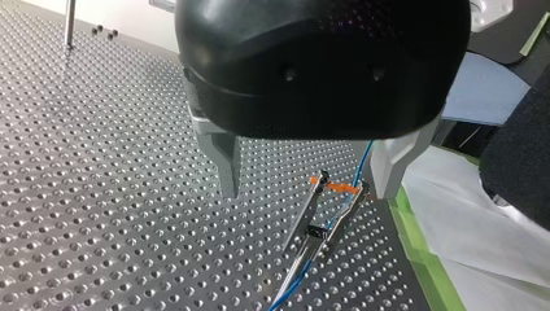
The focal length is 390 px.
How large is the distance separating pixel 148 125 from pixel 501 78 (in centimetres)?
103.8

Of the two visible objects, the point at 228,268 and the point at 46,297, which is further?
the point at 228,268

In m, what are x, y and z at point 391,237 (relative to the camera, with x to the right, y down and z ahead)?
(0.145, 0.091, 0.513)

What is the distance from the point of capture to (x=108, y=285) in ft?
1.02

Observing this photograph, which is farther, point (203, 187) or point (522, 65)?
point (522, 65)

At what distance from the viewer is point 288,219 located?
0.47 m

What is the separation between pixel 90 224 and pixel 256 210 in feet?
0.58

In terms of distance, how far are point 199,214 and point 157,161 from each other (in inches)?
3.93

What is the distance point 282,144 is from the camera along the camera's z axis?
630 mm

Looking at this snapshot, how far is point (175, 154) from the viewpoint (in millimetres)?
500

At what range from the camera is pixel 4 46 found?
22.98 inches

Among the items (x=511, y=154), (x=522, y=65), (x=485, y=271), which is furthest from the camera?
(x=522, y=65)

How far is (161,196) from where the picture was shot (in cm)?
42.3

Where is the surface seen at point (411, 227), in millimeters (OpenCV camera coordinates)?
(186, 84, 555)

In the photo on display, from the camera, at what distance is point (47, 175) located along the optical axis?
0.39 metres

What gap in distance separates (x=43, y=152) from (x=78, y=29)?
1.378 feet

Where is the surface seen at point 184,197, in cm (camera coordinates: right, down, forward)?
(-10.4, 3.3, 43.5)

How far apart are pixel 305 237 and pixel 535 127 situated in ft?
2.44

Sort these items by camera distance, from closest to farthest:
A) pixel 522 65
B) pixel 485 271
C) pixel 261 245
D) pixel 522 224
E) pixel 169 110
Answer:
pixel 261 245, pixel 485 271, pixel 169 110, pixel 522 224, pixel 522 65

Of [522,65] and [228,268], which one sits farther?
[522,65]

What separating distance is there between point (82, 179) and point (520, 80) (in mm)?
1211

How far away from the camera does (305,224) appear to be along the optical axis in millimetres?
244

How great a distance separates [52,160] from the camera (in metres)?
0.41
